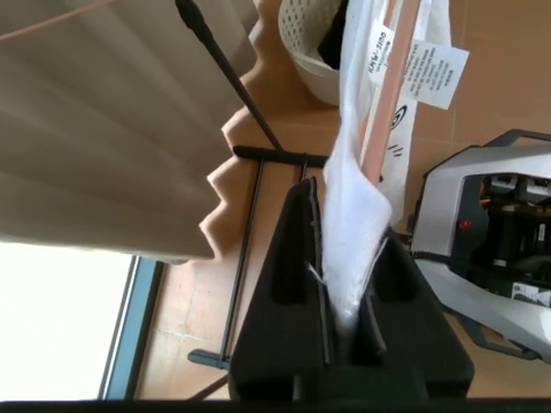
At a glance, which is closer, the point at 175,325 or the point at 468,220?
the point at 468,220

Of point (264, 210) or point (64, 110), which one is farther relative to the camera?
point (264, 210)

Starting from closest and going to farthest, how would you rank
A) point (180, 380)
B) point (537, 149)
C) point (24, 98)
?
1. point (24, 98)
2. point (537, 149)
3. point (180, 380)

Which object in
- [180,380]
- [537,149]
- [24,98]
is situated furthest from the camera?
[180,380]

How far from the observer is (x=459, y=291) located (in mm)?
957

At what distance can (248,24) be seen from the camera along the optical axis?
134.1cm

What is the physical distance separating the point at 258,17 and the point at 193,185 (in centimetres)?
70.4

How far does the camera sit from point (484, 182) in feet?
3.325

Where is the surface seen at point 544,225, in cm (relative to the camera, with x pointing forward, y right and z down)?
(91.5, 70.0, 4.9)

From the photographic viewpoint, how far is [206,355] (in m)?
1.304

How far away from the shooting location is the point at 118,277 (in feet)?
4.451

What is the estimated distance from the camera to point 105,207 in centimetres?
84.6

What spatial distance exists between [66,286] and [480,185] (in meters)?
1.233

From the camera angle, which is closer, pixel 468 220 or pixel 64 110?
pixel 64 110

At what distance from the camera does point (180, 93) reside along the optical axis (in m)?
1.077

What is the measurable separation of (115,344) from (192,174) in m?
0.686

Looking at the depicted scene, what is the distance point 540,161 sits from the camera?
943 millimetres

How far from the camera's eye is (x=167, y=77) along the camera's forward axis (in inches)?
39.45

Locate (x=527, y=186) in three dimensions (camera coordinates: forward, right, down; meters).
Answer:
(1.010, 0.720, -0.058)

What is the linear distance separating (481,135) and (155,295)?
4.282 ft

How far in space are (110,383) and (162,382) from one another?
6.97 inches

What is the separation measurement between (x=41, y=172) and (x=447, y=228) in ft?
3.071

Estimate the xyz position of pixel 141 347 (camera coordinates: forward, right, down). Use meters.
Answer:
(1.364, -0.481, 0.508)
